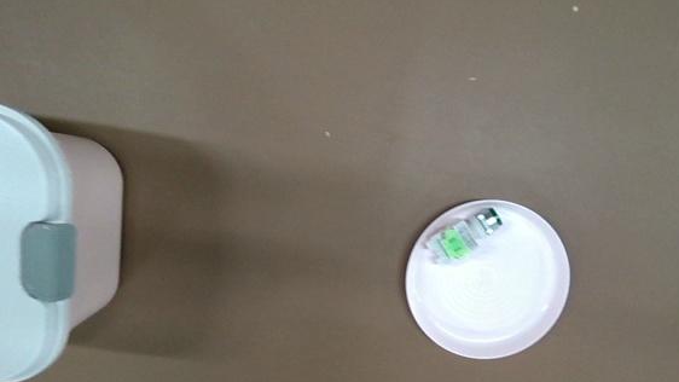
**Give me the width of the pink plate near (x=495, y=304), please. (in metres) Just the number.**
0.186

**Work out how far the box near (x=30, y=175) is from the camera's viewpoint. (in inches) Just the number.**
14.5

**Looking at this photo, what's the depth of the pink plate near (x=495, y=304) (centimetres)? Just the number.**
54.7

